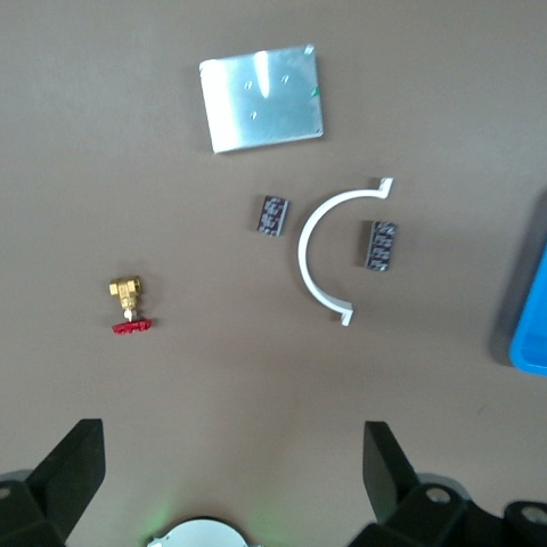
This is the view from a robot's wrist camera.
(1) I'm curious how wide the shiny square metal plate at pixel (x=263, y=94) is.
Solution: 13.1 cm
